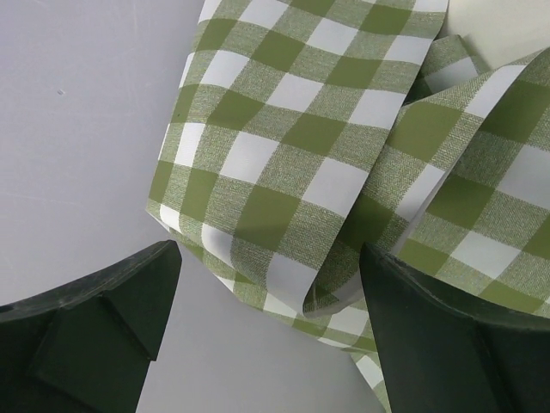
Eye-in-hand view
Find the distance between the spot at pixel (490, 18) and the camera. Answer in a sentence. The spot at pixel (490, 18) appears at a camera distance of 7.0 inches.
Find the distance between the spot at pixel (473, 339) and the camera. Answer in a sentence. The spot at pixel (473, 339) appears at a camera distance of 2.4 inches.
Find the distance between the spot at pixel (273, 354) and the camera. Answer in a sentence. The spot at pixel (273, 354) appears at a camera distance of 11.8 inches.
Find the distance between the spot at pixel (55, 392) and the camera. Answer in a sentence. The spot at pixel (55, 392) appears at a camera distance of 2.9 inches.
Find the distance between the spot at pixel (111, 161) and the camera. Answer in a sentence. The spot at pixel (111, 161) appears at a camera distance of 9.9 inches.
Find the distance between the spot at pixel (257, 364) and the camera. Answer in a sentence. The spot at pixel (257, 364) appears at a camera distance of 11.6 inches.
